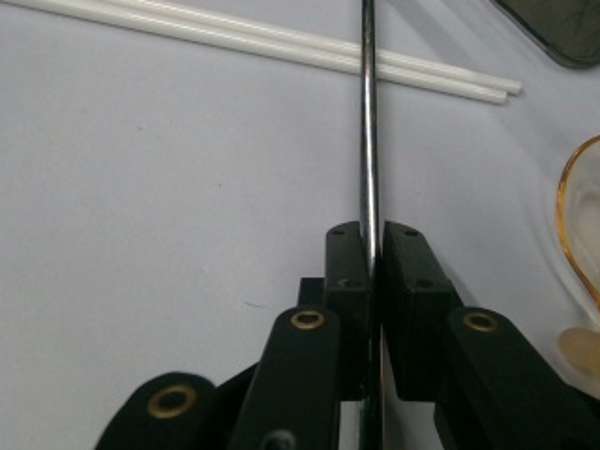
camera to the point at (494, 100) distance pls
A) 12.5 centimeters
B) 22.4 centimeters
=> A
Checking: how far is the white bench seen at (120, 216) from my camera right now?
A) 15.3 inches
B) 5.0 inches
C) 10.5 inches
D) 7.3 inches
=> B
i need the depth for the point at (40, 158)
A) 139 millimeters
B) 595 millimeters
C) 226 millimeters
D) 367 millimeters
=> A
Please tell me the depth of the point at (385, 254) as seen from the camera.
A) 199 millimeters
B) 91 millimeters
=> B
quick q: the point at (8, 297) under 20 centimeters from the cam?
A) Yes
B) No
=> A
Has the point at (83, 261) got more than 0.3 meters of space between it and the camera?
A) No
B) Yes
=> A
